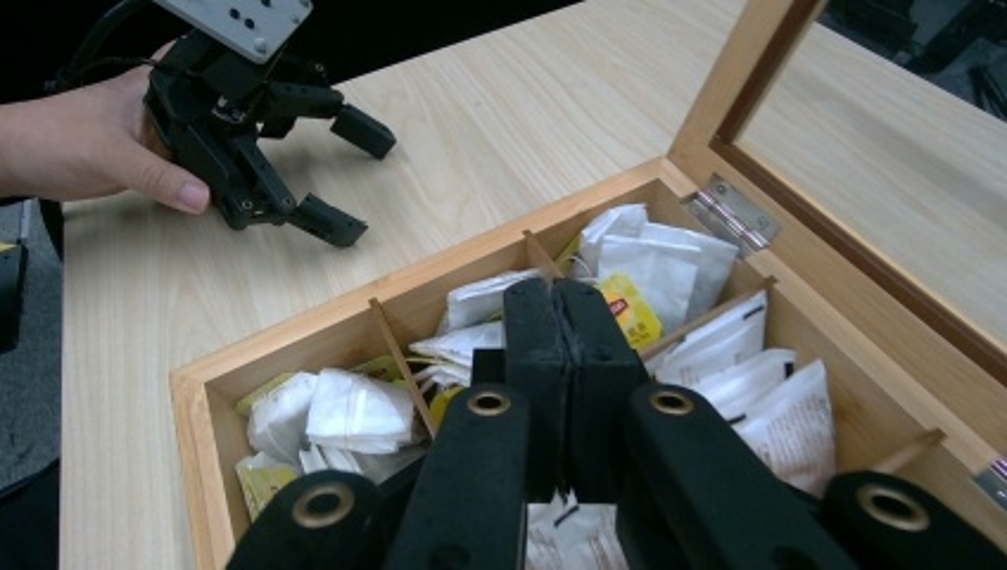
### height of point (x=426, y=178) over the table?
Around 0.0 centimeters

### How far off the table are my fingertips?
Around 14.5 centimeters

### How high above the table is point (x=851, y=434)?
Around 5.0 centimeters

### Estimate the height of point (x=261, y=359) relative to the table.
Around 7.1 centimeters

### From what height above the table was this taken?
Around 24.1 centimeters

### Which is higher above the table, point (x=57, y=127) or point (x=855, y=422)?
Point (x=57, y=127)

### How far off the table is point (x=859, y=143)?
Around 0.0 centimeters

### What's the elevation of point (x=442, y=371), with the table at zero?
Around 5.4 centimeters

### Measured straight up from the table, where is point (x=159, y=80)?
Around 10.1 centimeters

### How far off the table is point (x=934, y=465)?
Around 6.5 centimeters

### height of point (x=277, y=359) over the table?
Around 6.7 centimeters

